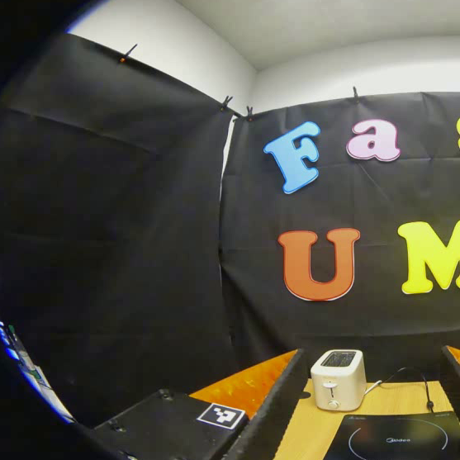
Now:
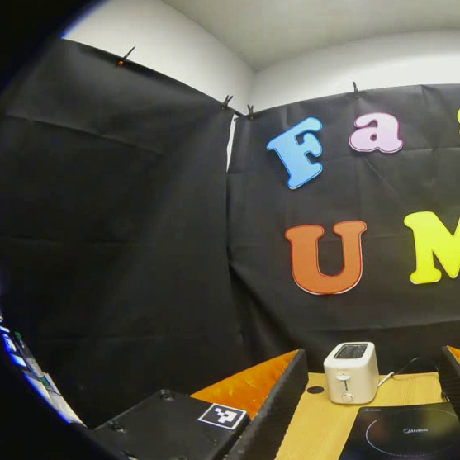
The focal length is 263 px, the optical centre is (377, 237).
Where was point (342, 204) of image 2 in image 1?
[336, 211]
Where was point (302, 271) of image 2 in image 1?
[294, 276]
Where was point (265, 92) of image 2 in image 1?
[265, 94]
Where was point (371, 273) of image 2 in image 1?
[362, 281]
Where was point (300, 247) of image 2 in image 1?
[292, 252]
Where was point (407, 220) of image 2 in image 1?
[401, 230]
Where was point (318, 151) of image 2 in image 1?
[315, 156]
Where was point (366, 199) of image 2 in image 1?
[360, 207]
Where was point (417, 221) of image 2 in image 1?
[411, 231]
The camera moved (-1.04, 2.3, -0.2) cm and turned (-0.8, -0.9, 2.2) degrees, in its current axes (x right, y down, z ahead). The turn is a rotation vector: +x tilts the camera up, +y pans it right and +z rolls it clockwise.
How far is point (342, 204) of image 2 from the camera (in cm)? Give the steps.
Match in image 1: (336, 211)
Lens distortion: too large to triangulate
Depth by eye ≈ 101.4 cm
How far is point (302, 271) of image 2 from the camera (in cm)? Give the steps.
Match in image 1: (294, 276)
Lens distortion: too large to triangulate
Depth by eye ≈ 95.7 cm
